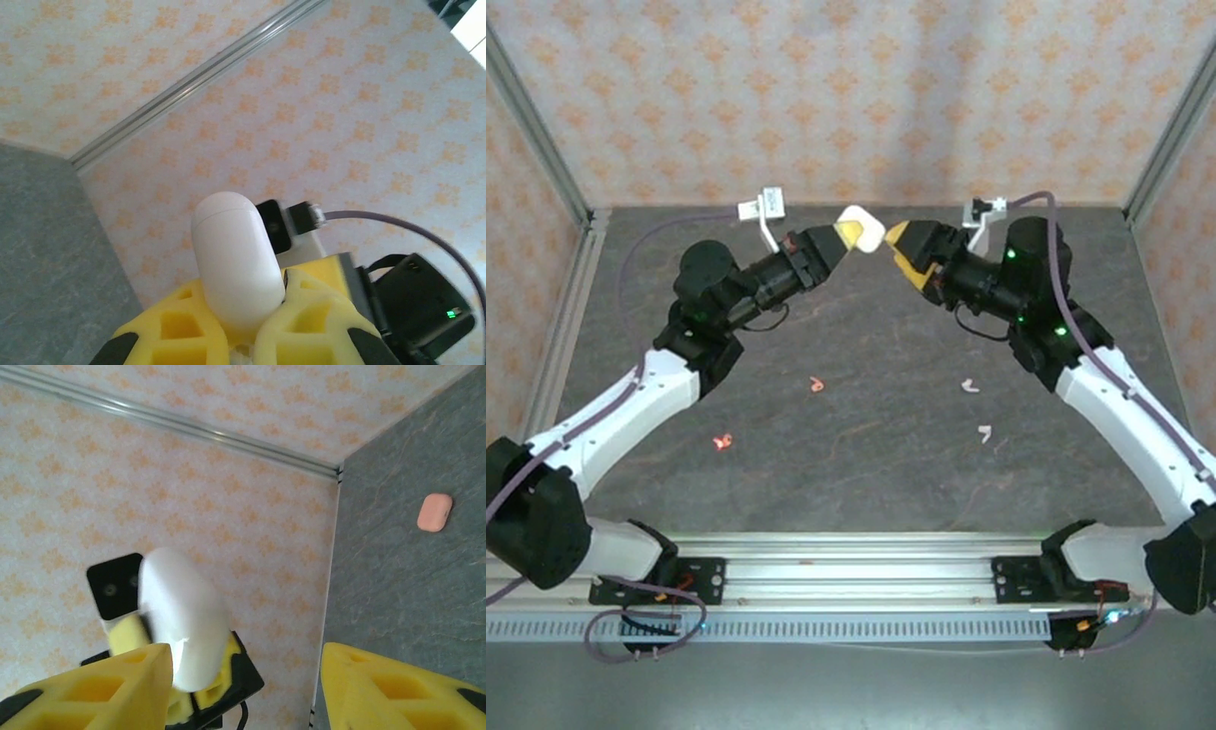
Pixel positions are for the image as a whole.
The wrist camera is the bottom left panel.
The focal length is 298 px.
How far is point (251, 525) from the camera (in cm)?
80.6
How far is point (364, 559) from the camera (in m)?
0.630
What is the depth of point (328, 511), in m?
0.873
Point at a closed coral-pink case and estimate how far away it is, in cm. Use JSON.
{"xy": [434, 512], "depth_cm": 45.8}
